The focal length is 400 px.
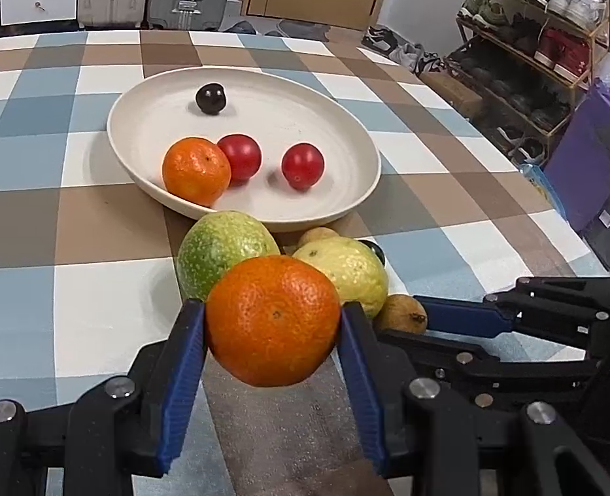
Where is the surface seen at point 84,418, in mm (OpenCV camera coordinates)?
(-42, 34, 65)

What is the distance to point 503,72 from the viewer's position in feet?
5.52

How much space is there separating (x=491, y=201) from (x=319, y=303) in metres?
0.36

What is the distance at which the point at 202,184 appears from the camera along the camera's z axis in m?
0.25

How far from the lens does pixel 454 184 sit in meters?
0.41

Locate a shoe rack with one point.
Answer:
(539, 13)

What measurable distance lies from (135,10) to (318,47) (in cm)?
140.6

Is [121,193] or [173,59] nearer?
[121,193]

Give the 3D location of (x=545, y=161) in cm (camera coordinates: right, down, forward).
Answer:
(110.4, -35.8, 156.6)

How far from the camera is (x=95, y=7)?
1388 mm

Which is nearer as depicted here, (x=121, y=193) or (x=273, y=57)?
(x=121, y=193)

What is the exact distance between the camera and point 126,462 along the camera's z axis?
0.208ft

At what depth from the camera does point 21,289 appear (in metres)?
0.19

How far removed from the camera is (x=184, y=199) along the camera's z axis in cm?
25.0

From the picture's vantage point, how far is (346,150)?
365mm

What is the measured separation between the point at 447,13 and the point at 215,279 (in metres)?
2.58

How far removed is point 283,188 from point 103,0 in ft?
5.69

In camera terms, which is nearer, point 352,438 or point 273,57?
point 352,438
